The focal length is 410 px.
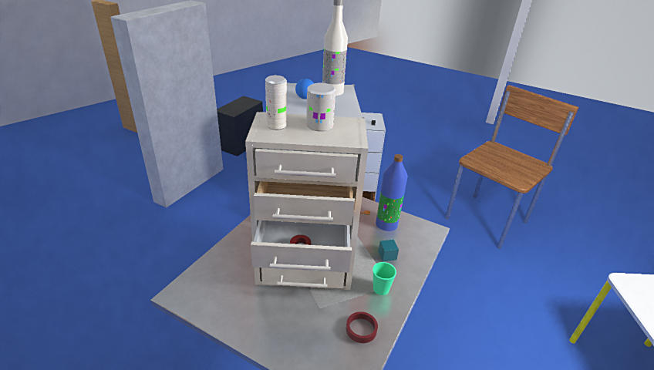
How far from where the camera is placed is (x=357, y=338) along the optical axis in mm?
1176

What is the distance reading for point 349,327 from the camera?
1199 mm

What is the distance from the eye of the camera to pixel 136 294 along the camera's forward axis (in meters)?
2.142

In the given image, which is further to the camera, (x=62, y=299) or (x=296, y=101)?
(x=62, y=299)

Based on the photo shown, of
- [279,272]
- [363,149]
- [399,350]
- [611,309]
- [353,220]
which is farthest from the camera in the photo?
[611,309]

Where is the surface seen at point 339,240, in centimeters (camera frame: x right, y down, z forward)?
(3.7, 16.1, 120.6)

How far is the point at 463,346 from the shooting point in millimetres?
1992

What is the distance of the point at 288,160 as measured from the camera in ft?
3.461

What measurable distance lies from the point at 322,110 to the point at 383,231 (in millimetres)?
684

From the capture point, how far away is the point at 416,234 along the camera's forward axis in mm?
1587

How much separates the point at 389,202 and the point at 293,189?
17.45 inches

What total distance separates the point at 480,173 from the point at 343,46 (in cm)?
147.3

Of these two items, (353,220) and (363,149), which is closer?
(363,149)

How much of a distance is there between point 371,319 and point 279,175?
0.522m

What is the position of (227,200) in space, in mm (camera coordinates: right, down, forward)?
(-681, 109, 2835)

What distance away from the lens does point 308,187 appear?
48.75 inches

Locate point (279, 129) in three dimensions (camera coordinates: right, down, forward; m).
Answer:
(-0.126, -0.148, 1.094)

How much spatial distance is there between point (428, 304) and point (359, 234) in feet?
2.854

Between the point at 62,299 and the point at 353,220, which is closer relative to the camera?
the point at 353,220

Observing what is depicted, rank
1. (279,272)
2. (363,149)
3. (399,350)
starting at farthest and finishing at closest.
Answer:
(399,350) > (279,272) > (363,149)

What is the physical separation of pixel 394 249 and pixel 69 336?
1.592 m

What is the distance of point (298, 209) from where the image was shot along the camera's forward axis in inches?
42.52

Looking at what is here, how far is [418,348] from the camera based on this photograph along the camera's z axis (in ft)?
6.470
